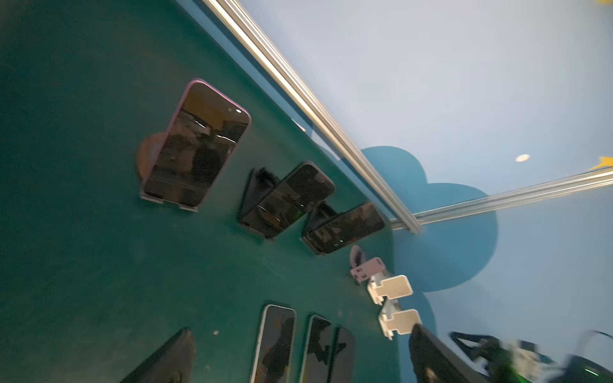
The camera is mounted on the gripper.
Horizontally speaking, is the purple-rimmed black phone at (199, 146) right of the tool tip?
Nope.

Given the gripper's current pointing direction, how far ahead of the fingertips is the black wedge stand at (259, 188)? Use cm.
29.8cm in the pointing direction.

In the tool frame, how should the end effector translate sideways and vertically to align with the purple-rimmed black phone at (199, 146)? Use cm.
Shift 11.2cm left and 3.6cm up.

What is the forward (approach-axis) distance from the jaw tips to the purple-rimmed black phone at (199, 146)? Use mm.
That'd be 171mm.

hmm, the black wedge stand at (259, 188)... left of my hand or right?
The answer is left.

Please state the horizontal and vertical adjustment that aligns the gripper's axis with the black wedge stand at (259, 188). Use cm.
Shift 8.0cm left and 6.6cm down.

